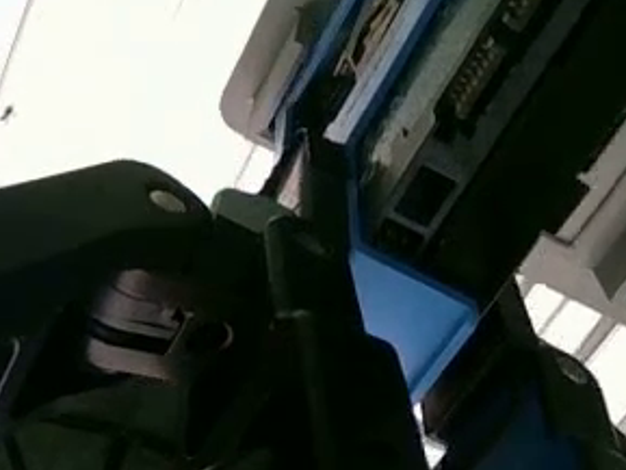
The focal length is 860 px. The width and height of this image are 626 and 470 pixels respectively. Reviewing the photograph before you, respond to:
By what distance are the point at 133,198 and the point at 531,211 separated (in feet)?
0.170

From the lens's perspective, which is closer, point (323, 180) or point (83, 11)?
point (323, 180)

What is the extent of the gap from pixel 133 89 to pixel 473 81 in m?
0.205

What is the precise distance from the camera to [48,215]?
0.094 metres

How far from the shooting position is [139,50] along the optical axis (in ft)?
0.961

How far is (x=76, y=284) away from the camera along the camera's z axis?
0.303 ft

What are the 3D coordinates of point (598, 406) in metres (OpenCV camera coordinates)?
(0.039, 0.023, 0.116)

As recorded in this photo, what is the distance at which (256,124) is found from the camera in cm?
29.3

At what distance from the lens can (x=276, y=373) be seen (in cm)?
9.0

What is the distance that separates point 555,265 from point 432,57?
20.3 centimetres

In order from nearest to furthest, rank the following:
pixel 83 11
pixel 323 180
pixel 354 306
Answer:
1. pixel 354 306
2. pixel 323 180
3. pixel 83 11

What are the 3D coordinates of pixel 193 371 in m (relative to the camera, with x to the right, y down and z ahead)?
(-0.015, 0.017, 0.110)

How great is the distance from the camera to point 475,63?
114 mm

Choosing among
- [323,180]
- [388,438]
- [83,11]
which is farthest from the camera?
[83,11]

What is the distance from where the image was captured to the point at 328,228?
0.402ft

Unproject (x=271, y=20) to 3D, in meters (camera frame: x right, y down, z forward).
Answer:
(-0.013, -0.069, 0.282)

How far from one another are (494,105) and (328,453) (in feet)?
0.183

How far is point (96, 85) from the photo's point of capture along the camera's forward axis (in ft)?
0.980

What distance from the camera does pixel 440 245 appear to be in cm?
11.9

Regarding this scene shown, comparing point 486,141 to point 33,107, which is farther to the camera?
point 33,107

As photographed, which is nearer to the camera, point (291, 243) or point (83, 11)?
point (291, 243)

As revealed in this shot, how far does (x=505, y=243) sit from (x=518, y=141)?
15mm

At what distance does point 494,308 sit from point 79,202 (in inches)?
2.75
